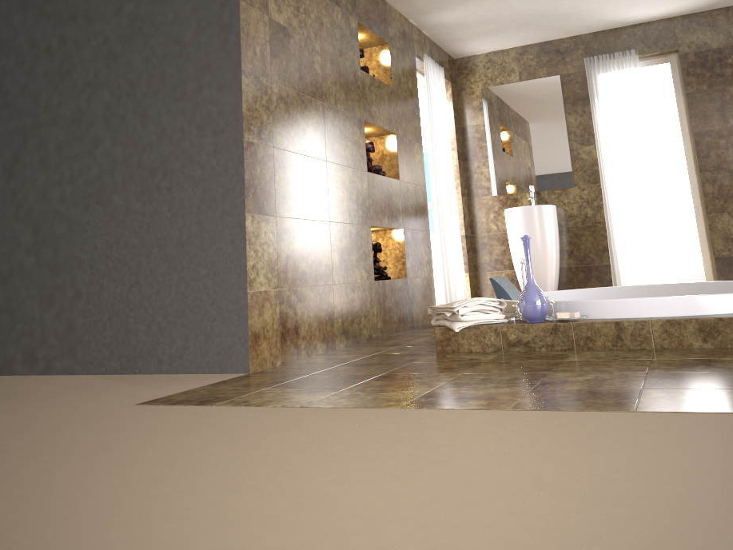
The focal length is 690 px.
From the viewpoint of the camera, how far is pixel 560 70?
631cm

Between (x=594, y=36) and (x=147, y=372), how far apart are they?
4.94 metres

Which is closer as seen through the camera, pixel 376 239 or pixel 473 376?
pixel 473 376

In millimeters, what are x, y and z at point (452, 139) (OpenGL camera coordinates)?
(837, 1292, -6572)

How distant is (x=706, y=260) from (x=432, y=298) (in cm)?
244

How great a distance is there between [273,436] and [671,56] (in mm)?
5601

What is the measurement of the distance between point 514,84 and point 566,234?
1.51m

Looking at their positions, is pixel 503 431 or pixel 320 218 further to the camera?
pixel 320 218

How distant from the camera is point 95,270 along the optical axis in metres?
3.64

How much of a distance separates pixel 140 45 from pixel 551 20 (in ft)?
12.4

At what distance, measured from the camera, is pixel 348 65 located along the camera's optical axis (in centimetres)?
440

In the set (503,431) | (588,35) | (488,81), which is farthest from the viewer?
(488,81)

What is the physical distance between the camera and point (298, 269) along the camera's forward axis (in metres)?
3.69

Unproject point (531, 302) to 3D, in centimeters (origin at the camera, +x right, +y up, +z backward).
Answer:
(78, -12, -336)

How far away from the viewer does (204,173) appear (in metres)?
3.36

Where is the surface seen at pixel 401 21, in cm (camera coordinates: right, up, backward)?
(29, 205, -540)

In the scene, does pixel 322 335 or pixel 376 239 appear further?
pixel 376 239

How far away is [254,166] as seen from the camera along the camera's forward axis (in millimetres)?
3340

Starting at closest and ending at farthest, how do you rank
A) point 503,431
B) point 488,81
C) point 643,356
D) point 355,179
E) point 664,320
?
point 503,431
point 643,356
point 664,320
point 355,179
point 488,81

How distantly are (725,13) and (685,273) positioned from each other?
3493mm

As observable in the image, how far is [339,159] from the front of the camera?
4201 millimetres

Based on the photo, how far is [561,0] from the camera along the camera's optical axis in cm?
533

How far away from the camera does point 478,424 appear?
6.24ft
